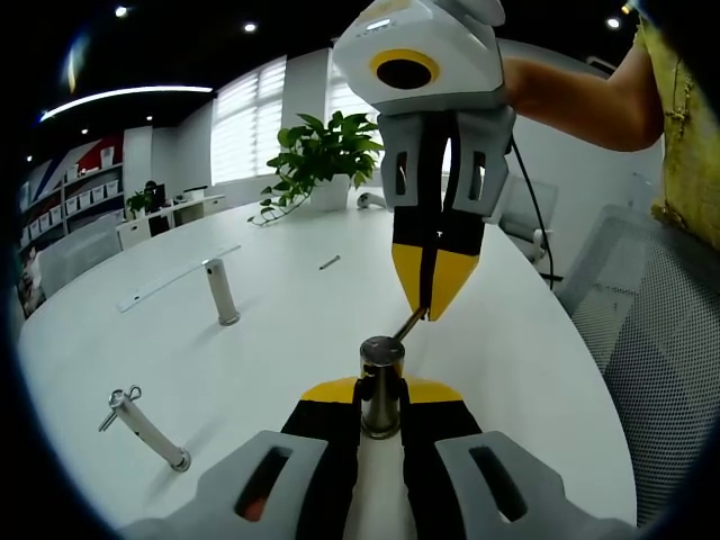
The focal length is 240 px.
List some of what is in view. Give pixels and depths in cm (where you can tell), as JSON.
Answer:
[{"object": "bare pin", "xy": [222, 291], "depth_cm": 19.4}, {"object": "white counter", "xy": [291, 326], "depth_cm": 21.1}, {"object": "cotter pin", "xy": [408, 324]}, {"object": "upright metal pin", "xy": [380, 359], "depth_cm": 9.6}, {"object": "fitted pin", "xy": [144, 422]}]

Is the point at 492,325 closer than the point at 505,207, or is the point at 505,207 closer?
the point at 492,325

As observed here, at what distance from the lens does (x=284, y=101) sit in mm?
2235

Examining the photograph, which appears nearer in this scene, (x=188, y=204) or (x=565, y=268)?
(x=565, y=268)

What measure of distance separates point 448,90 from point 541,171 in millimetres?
2389

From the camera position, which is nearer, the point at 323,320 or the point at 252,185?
the point at 323,320

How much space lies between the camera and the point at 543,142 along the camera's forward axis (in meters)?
1.57

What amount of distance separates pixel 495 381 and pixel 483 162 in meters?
0.15

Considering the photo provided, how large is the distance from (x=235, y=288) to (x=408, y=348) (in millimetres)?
234

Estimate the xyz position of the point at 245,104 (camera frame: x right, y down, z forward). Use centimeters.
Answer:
(-194.7, -251.4, 243.6)

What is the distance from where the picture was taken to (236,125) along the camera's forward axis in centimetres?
260.9

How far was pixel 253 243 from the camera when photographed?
45.5 cm

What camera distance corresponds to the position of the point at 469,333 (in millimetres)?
204

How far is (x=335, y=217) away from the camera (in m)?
0.69

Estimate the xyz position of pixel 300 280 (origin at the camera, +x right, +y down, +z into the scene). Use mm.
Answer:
(-100, 9, 301)

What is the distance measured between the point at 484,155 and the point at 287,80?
3336 mm

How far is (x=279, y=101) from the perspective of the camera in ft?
7.55

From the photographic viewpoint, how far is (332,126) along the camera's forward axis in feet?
2.28
